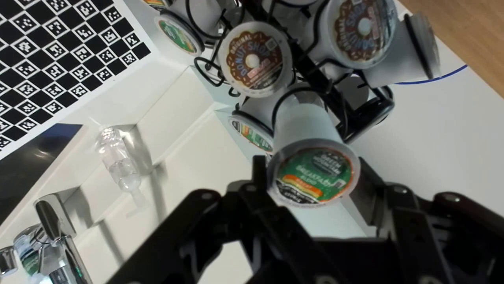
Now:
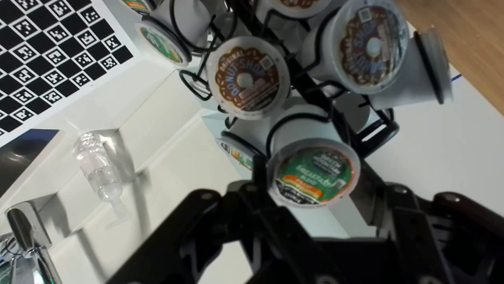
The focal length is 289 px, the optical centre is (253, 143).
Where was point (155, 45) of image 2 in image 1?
[171, 37]
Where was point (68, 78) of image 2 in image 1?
[93, 73]
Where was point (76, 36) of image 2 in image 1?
[100, 34]
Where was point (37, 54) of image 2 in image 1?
[66, 51]
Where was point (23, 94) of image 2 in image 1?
[54, 88]
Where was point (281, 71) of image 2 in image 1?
[284, 52]
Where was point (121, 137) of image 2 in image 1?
[139, 132]
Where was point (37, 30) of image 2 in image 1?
[67, 29]
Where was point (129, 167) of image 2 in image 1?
[146, 160]
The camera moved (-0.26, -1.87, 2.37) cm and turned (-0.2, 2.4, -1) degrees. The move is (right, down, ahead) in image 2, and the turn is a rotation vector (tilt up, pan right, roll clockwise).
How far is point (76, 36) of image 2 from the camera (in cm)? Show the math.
In image 1: (100, 34)
Lens distortion: small
Corrected for the turn = (100, 34) rotated by (0.2, -2.4, 1) degrees = (86, 27)
Shift in x = 86 − 76 = 10 px
Pixels from centre = 86 − 253 = -167 px
Depth = (focal length × move right − pixels from centre × move ahead) ÷ shift = (289 × (-0.26) − (-167) × 2.37) ÷ 10 = (-75.14 − (-395.79)) ÷ 10 = 320.65 ÷ 10 = 32.1 cm
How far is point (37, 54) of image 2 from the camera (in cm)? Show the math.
In image 1: (66, 51)
Lens distortion: small
Corrected for the turn = (66, 51) rotated by (0.2, -2.4, 1) degrees = (50, 44)
Shift in x = 50 − 37 = 13 px
Pixels from centre = 50 − 253 = -203 px
Depth = (focal length × move right − pixels from centre × move ahead) ÷ shift = (289 × (-0.26) − (-203) × 2.37) ÷ 13 = (-75.14 − (-481.11)) ÷ 13 = 405.97 ÷ 13 = 31.2 cm
